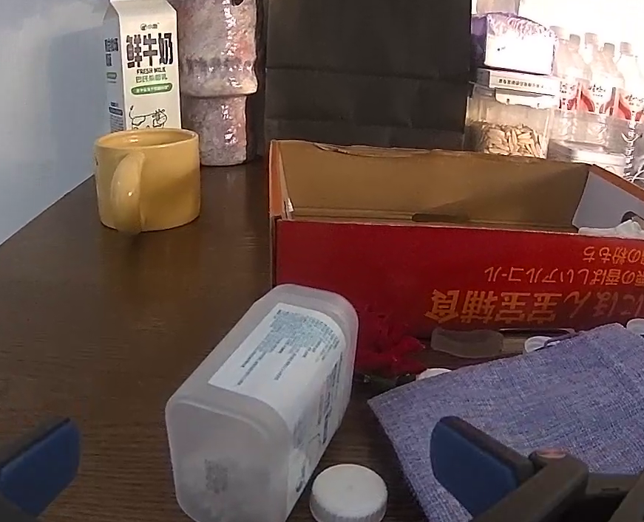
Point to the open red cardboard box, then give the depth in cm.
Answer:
(481,274), 29.8 cm

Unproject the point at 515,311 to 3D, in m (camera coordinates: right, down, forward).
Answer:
(0.115, 0.028, 0.311)

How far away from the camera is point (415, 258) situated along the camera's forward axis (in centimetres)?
29.0

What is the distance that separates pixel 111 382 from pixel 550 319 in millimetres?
254

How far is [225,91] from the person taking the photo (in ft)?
2.133

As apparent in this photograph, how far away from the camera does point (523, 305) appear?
310mm

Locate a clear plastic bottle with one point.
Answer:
(267, 398)

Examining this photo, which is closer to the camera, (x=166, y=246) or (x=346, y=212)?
(x=166, y=246)

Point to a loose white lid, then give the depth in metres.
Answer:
[349,498], 0.190 metres

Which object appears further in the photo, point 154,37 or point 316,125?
point 316,125

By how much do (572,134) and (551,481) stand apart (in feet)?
2.485

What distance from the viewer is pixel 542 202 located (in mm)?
527

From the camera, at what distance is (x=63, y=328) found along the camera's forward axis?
305mm

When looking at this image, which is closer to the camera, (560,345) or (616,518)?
(616,518)

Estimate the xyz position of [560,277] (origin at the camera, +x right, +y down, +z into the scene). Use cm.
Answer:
(14.1, 0.9, 30.4)

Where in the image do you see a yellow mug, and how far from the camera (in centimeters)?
[149,178], 43.8 centimeters

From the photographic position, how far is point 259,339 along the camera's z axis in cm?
18.6

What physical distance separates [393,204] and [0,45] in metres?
0.668

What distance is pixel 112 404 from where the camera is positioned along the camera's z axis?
243 millimetres

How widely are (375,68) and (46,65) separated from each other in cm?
49.5

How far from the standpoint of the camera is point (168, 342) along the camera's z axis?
0.299 meters
